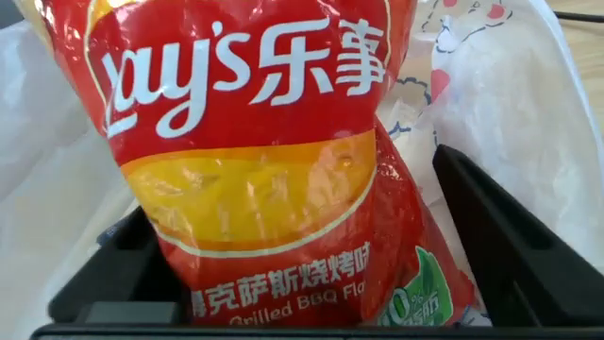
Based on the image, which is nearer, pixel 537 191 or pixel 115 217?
pixel 537 191

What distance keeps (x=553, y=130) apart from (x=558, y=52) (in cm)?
3.7

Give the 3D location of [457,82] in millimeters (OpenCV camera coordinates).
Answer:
(82, -47, 162)

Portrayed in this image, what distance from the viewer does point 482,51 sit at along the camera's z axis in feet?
0.515

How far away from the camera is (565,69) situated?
128mm

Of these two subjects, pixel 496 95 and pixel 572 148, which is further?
pixel 496 95

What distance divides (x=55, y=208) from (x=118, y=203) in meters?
0.043

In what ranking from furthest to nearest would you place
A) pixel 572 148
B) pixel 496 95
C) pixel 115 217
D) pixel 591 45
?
pixel 591 45, pixel 115 217, pixel 496 95, pixel 572 148

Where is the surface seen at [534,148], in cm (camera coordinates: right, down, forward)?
(9.5, -0.9, 12.5)

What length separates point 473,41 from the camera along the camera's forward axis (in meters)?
0.163

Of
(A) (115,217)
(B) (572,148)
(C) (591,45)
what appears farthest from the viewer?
(C) (591,45)

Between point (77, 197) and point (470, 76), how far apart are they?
21.1 centimetres

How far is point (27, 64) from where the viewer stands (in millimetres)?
123

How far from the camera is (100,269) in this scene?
0.074 m

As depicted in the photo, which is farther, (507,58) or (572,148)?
(507,58)

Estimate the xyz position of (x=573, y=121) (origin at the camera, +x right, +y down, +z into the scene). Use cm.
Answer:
(10.5, -2.0, 11.8)

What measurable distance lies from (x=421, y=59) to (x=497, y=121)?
0.105 m

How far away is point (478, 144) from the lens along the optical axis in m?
0.144

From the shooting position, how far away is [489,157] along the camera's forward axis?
0.454 feet

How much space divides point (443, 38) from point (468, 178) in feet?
0.374

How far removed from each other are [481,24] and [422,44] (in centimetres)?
5.4

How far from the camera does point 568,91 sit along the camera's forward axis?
0.124m

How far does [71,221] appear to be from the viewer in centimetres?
15.8
